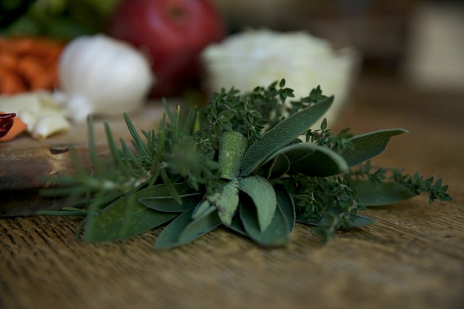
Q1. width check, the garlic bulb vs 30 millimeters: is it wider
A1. Yes

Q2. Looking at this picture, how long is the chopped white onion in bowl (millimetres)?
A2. 107 millimeters

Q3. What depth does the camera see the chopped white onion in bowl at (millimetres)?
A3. 499 millimeters

